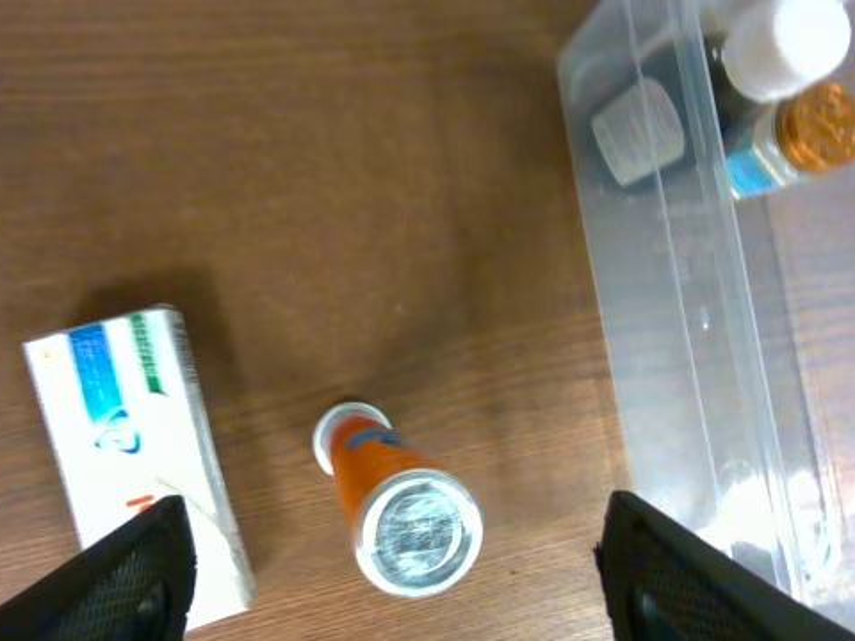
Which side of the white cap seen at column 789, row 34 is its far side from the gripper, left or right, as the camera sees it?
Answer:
right
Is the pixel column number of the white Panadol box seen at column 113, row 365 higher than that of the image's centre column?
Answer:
no
